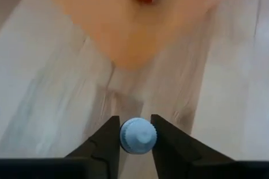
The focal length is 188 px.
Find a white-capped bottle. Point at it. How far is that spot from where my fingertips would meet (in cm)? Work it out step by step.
Where the fingertips would meet: pixel (137, 125), depth ≈ 11.0 cm
White-capped bottle: pixel (137, 136), depth ≈ 8.5 cm
Ahead = object depth − fingertip depth = 8.5 − 11.0 = -2.5 cm
Right of the fingertips ≈ -0.2 cm
Down from the fingertips ≈ 0.1 cm
Straight-line distance = √(ahead² + right² + down²) = √((-2.5)² + (-0.2)² + 0.1²) = 2.5 cm
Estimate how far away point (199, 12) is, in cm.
19.2
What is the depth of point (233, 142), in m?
0.154
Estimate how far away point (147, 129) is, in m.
0.086
